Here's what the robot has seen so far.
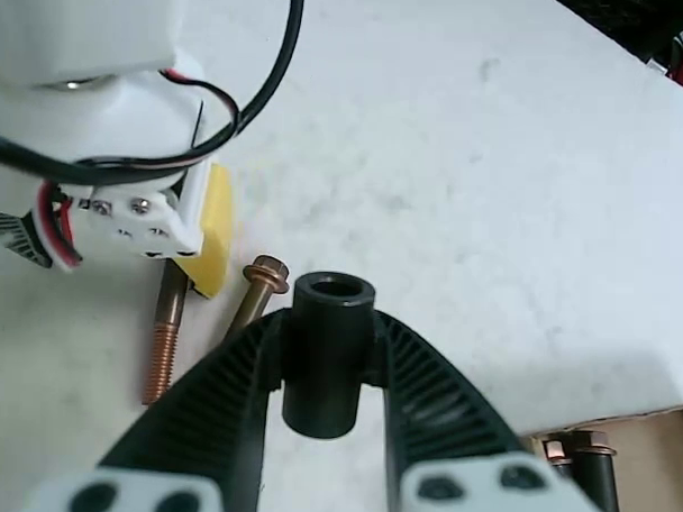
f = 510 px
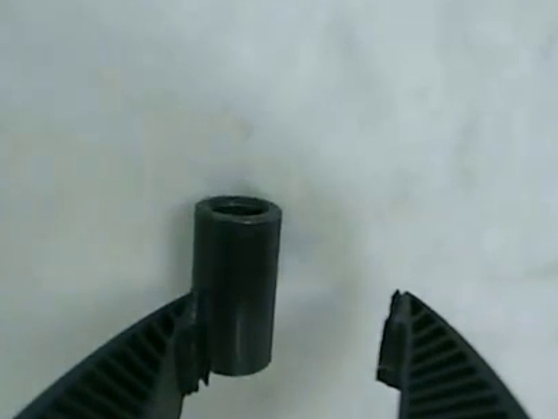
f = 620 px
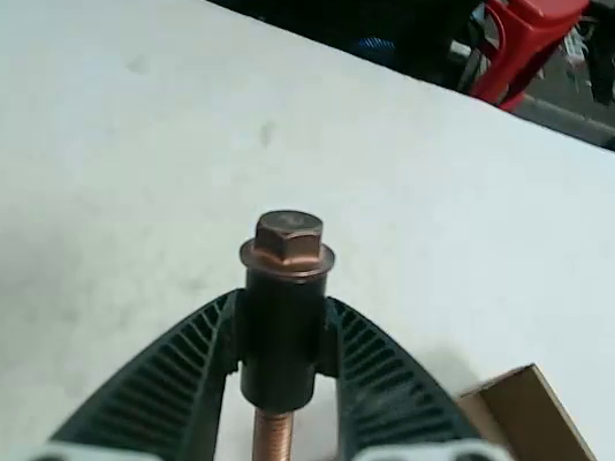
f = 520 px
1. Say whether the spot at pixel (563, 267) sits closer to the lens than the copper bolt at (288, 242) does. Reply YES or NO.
NO.
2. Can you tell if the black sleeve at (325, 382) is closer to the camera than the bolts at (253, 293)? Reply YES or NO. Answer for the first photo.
YES.
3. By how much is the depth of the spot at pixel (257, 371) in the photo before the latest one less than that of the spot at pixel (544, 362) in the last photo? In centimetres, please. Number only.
23
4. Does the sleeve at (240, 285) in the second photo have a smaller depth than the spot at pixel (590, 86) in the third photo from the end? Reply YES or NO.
YES.
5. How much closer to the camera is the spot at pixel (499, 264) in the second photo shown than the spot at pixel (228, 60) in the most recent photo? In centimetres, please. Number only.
29
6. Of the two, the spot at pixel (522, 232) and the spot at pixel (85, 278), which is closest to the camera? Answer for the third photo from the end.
spot at pixel (85, 278)
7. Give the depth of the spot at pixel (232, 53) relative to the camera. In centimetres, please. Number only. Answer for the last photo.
44
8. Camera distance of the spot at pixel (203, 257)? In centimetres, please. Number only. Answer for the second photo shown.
13
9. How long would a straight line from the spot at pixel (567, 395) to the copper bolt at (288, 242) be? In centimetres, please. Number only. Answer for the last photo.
31
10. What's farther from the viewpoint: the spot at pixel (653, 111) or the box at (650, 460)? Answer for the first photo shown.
spot at pixel (653, 111)
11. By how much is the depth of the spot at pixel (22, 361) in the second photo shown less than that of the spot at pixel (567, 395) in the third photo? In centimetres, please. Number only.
19
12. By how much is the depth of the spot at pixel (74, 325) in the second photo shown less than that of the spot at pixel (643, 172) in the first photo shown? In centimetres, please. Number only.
18
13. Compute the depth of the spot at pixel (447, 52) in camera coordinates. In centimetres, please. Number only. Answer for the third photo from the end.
34
